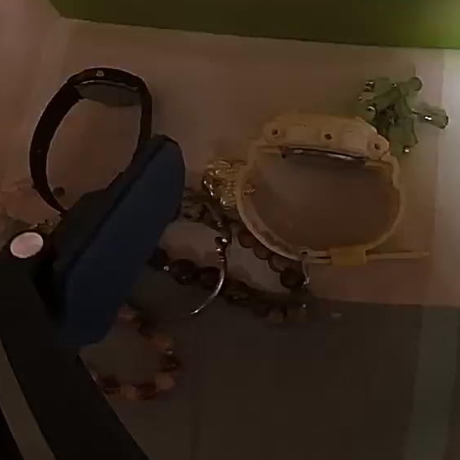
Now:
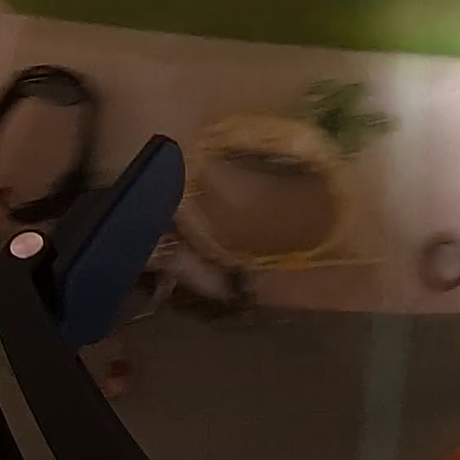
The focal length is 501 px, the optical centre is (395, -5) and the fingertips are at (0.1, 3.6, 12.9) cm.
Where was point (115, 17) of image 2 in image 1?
[168, 19]
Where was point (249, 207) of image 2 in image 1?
[304, 203]
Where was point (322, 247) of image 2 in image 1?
[377, 241]
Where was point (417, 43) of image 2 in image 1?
out of view
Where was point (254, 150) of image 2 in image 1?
[308, 147]
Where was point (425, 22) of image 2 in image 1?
out of view
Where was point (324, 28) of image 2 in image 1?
[374, 27]
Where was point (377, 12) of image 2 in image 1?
[426, 9]
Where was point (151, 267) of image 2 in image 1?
[208, 263]
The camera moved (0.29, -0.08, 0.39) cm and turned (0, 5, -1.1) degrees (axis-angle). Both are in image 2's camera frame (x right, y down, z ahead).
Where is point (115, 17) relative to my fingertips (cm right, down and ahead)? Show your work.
Same point in image 1: (168, 19)
Lens distortion: too large to triangulate
Depth ~ 21.3 cm
Right of the camera ~ -13.4 cm
Down from the camera ~ 1.1 cm
Offset = (right, down, depth) - fingertips = (-13.4, 1.1, 21.3) - (0.1, 3.6, 12.9) = (-13.5, -2.5, 8.4) cm
Between the fingers? no
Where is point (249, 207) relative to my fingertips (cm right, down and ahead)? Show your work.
Same point in image 1: (304, 203)
Lens distortion: too large to triangulate
Depth ~ 18.5 cm
Right of the camera ~ -6.0 cm
Down from the camera ~ 8.7 cm
Offset = (right, down, depth) - fingertips = (-6.0, 8.7, 18.5) - (0.1, 3.6, 12.9) = (-6.1, 5.1, 5.6) cm
Between the fingers? no
